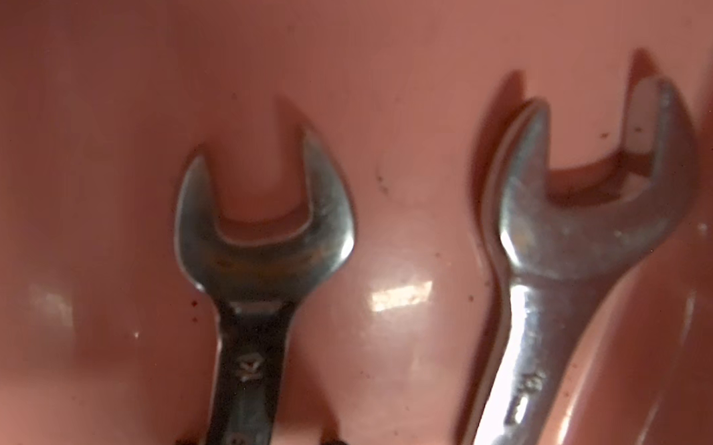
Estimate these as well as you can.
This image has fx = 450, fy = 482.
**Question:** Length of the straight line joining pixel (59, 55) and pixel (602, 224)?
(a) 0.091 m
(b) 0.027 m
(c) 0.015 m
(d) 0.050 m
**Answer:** a

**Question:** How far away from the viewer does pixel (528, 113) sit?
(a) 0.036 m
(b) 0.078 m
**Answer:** b

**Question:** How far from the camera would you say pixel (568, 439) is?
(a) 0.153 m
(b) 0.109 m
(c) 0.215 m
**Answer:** b

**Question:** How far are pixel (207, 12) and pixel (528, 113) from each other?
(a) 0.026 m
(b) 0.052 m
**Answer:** b

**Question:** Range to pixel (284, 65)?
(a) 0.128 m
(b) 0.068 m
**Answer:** b

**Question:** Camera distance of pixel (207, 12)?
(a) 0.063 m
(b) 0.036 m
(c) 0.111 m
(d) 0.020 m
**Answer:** a

